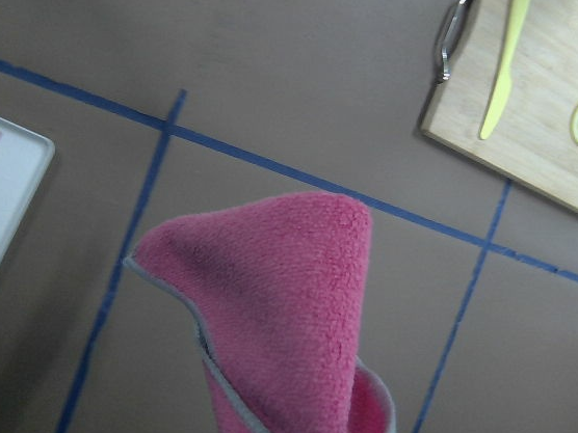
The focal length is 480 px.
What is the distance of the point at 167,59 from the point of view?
0.446 meters

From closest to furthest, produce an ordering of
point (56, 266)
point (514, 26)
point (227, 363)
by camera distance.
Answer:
point (227, 363) < point (56, 266) < point (514, 26)

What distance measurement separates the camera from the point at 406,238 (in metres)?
0.553

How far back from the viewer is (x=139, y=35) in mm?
436

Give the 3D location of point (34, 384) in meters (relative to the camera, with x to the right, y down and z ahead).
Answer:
(-0.234, 0.155, 0.451)

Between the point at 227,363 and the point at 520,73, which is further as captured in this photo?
the point at 520,73

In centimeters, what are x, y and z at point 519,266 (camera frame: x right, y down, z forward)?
(29.5, 6.4, 61.2)

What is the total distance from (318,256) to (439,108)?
1.307 feet

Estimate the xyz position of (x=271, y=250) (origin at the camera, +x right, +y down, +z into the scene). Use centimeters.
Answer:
(-0.7, 1.3, 18.6)

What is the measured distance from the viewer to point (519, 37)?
21.34 inches

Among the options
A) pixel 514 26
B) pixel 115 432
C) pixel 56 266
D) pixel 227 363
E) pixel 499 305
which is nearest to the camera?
pixel 227 363

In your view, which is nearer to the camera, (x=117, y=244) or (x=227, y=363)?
(x=227, y=363)

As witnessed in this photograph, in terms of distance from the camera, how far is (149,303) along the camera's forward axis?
0.473 meters

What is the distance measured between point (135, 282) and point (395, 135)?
1.021ft

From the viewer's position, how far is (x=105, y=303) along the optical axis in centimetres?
46.0

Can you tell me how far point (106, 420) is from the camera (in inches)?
18.75

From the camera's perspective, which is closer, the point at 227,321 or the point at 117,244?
the point at 227,321

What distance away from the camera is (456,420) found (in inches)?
24.28

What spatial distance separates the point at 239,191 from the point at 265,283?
12.10 inches

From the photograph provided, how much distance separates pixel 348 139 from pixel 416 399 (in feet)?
1.084

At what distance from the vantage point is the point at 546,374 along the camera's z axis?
2.152 feet

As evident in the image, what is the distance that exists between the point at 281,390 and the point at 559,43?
0.571 metres

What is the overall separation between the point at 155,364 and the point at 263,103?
11.07 inches
